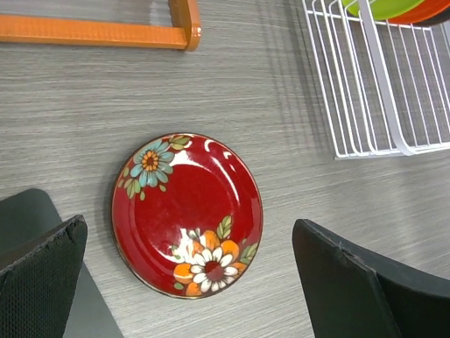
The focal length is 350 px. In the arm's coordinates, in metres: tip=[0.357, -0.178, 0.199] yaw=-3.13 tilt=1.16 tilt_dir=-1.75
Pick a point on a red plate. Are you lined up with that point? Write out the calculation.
Red plate: at (186, 214)
Going straight down, the gripper lands at: (116, 245)
Offset right in the image ≈ 0.066 m
Offset up in the image ≈ 0.031 m
Image right, in the arm's axes = (cos(yaw), sin(yaw)) = (cos(-3.13), sin(-3.13)) = (-1.000, -0.012)
Image up, in the arm's axes = (-sin(yaw), cos(yaw)) = (0.012, -1.000)
Move = offset right · image right + offset up · image up = 0.066 · (-1.000, -0.012) + 0.031 · (0.012, -1.000) = (-0.066, -0.032) m
Target = tip + move = (0.357, -0.178) + (-0.066, -0.032) = (0.291, -0.210) m
Distance to move = √((-0.066)² + (-0.032)²) = 0.073 m
Lined up (within 0.02 m)? 0.073 ≥ 0.02, so no
